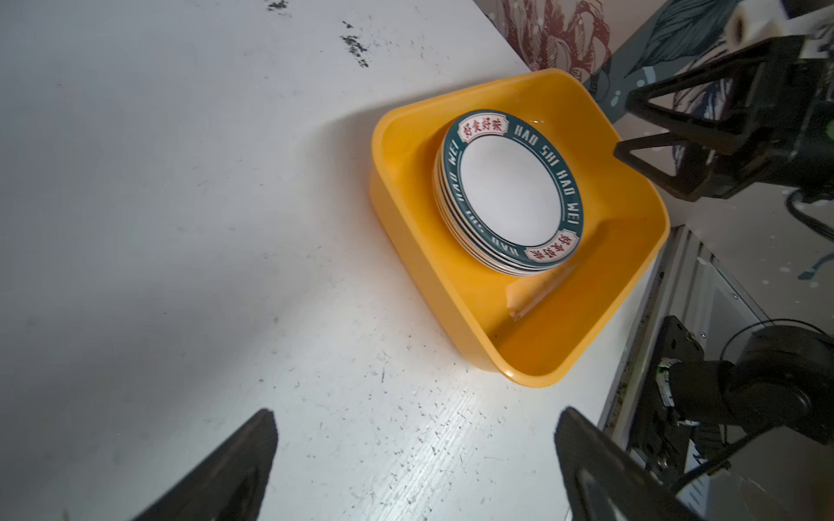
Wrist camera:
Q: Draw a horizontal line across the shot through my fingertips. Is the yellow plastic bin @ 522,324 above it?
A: Yes.
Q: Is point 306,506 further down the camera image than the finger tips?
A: Yes.
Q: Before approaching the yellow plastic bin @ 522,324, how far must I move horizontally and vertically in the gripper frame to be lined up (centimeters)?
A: It's 11.7 centimeters right and 11.4 centimeters down in the gripper's frame.
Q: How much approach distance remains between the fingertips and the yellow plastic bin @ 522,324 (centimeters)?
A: Roughly 18.4 centimeters.
